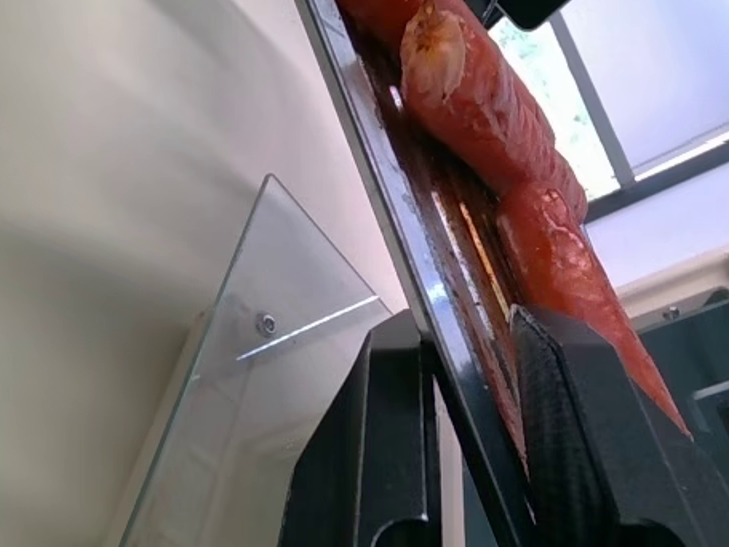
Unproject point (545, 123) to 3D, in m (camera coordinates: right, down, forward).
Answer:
(0.040, -0.033, 0.139)

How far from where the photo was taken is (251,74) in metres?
0.386

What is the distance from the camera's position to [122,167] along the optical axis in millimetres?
252

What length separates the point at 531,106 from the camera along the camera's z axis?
13.2 centimetres

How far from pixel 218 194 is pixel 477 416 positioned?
0.246 m

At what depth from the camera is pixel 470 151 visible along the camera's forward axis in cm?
12.0

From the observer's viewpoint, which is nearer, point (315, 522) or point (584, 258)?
point (315, 522)

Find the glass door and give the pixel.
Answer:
(218, 456)

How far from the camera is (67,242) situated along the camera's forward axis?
21.2 centimetres

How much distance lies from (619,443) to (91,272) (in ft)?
0.635

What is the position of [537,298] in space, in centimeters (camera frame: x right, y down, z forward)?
(3.2, 0.5, 11.4)

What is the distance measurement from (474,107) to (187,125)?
222mm

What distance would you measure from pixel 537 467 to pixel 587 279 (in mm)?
55

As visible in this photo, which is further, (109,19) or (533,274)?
(109,19)

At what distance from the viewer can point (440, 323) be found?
3.20 inches

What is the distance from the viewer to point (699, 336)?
27.8cm

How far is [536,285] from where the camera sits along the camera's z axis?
0.115m
